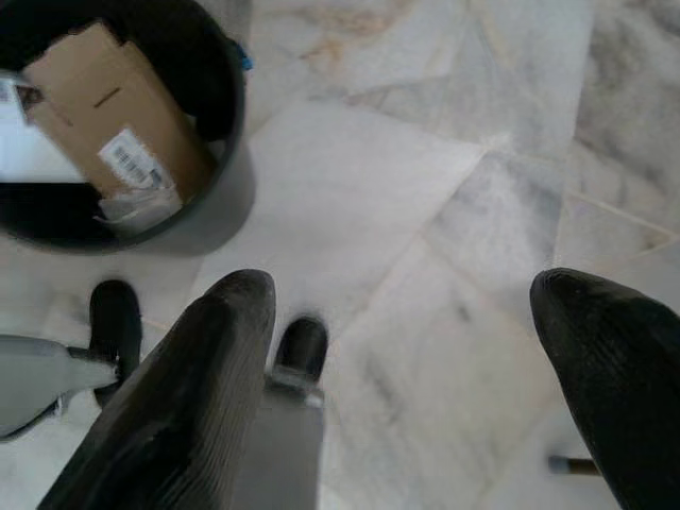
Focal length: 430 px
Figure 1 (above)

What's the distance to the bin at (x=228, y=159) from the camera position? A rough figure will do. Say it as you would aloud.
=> forty centimetres
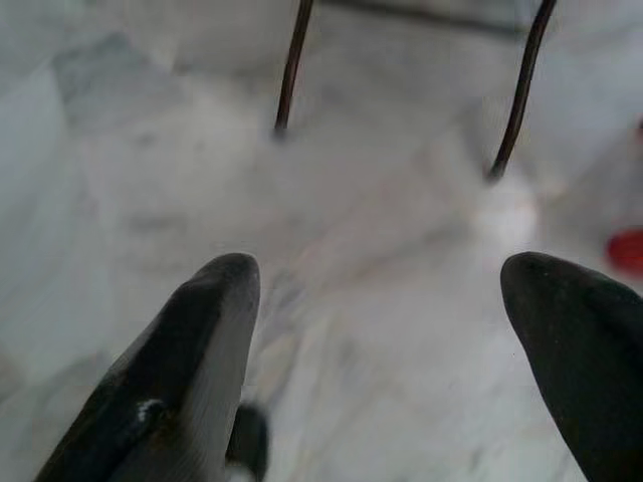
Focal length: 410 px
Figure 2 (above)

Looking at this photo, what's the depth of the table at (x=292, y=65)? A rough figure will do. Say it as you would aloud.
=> seventy-five centimetres
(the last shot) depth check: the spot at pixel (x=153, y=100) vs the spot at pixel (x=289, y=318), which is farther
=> the spot at pixel (x=153, y=100)
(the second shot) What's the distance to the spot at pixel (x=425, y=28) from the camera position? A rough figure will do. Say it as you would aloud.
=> eighty-seven centimetres
